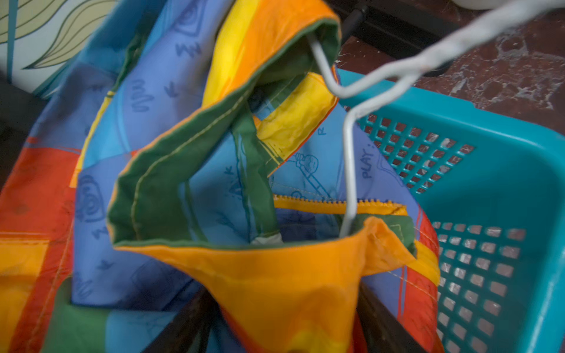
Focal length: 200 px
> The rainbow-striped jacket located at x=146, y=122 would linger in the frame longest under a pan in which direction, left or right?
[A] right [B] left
[B] left
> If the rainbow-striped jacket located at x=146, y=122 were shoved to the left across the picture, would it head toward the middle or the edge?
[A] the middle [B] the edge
[B] the edge
